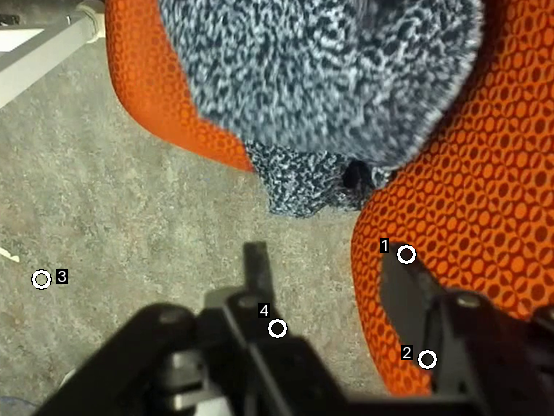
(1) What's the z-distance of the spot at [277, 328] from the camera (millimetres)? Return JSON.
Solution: {"answer_mm": 115}
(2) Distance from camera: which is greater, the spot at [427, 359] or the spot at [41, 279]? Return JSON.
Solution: {"answer": "spot at [41, 279]"}
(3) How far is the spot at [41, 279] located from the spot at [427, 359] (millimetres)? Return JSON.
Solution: {"answer_mm": 1902}
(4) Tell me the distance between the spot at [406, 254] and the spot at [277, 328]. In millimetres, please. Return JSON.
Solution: {"answer_mm": 60}
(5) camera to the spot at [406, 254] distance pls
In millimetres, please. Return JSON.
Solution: {"answer_mm": 160}
